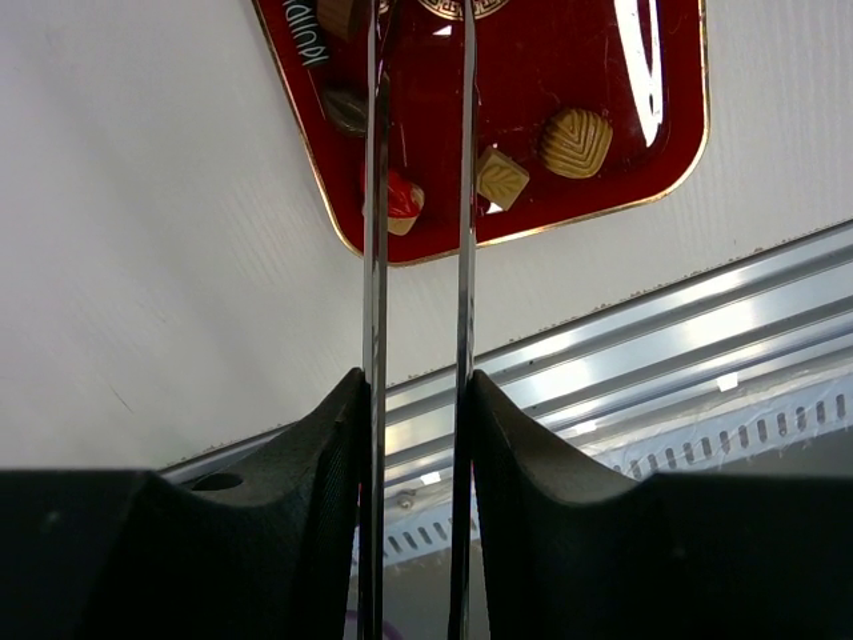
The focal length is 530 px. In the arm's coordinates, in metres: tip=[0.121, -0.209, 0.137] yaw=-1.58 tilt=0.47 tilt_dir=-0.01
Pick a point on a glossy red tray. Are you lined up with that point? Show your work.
Glossy red tray: pixel (552, 56)
Spot straight below the gripper: (417, 267)
Error right in the picture ≈ 0.057 m
Error up in the picture ≈ 0.093 m
Picture right, in the arm's axes = (cos(yaw), sin(yaw)) = (cos(-1.58), sin(-1.58)) = (-0.009, -1.000)
Picture up, in the arm's axes = (-sin(yaw), cos(yaw)) = (1.000, -0.009)
Move = error right * picture right + error up * picture up = 0.057 * (-0.009, -1.000) + 0.093 * (1.000, -0.009) = (0.092, -0.058) m
Goal = tip + move = (0.121, -0.209) + (0.092, -0.058) = (0.213, -0.267) m
Distance to move = sqrt(0.092^2 + (-0.058)^2) = 0.109 m
Lined up (within 0.02 m)? 0.109 >= 0.02, so no
